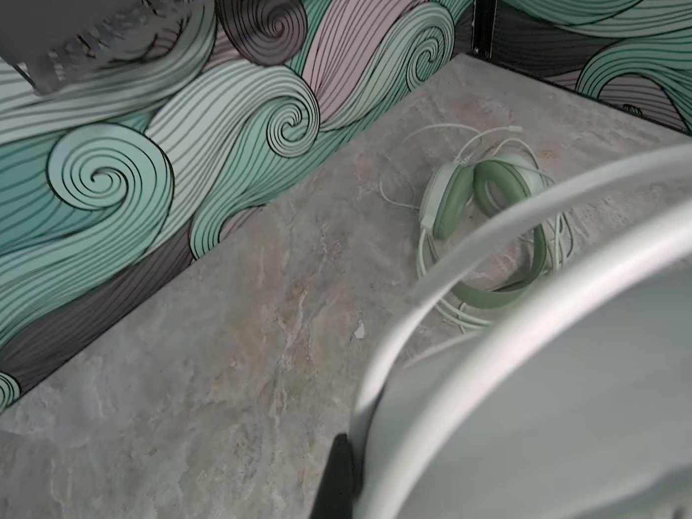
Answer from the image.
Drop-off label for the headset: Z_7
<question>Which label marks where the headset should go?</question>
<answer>Z_7</answer>
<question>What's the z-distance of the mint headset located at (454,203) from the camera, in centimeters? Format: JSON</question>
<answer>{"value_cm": 44.1}</answer>
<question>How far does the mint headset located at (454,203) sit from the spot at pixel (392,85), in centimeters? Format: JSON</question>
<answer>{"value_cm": 37.8}</answer>
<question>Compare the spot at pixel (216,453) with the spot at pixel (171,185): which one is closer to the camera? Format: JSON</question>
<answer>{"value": "spot at pixel (216,453)"}</answer>
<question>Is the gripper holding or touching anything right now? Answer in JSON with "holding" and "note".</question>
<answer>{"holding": null, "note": "no grasped object is clearly visible; a pale curved shape close to the camera at the lower right may be part of the gripper"}</answer>
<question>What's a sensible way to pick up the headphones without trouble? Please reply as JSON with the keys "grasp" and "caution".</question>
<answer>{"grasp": "hold gently by the headband", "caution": "keep the loose cable from snagging or being pulled"}</answer>
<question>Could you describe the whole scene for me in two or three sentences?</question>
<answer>A pair of pale green and white headphones with a coiled white cable lies on a mottled grey-beige, stone-look surface. Behind it are panels printed with swirling waves in teal, mint, mauve and dark grey. A large, blurry, pale curved object fills the lower right, close to the camera.</answer>
